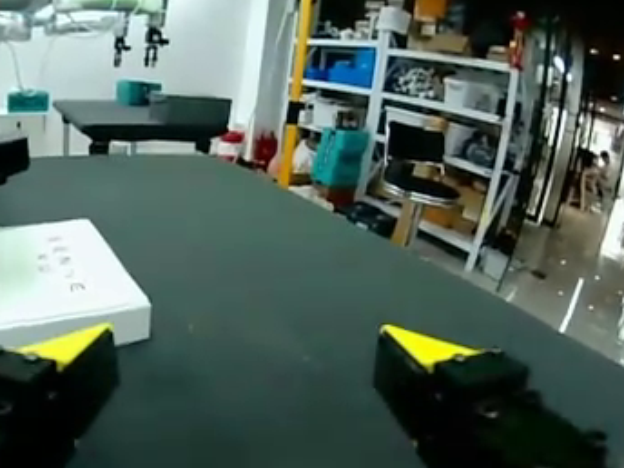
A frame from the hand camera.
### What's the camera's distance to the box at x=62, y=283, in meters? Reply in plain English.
The depth is 0.29 m.

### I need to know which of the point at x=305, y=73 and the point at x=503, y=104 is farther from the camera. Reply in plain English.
Probably the point at x=305, y=73.

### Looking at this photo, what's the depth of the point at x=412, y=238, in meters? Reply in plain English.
Around 1.85 m.

